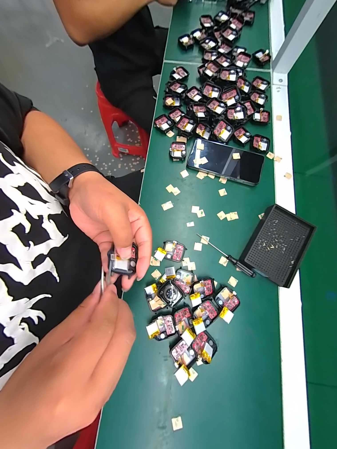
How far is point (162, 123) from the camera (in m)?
0.363
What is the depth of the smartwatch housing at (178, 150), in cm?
35.2
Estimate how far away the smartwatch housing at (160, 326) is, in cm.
26.8
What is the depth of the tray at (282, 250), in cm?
29.8
